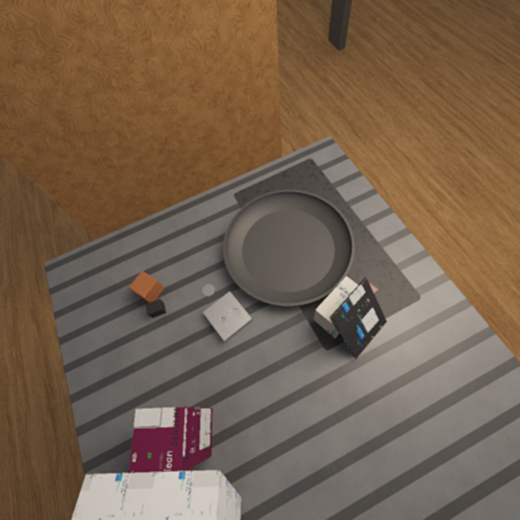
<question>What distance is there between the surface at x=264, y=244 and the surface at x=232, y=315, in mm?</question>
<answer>160</answer>
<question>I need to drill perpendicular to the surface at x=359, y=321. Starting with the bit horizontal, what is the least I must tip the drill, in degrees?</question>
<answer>35</answer>
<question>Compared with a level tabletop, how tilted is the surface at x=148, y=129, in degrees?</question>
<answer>90</answer>
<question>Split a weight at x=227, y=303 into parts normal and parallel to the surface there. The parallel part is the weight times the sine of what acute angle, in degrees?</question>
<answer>0</answer>
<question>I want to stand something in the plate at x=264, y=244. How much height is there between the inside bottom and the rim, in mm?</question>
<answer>24</answer>
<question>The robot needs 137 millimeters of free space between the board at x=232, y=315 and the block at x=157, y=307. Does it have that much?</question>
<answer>No.</answer>
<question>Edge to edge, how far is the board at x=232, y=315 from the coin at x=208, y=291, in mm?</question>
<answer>22</answer>
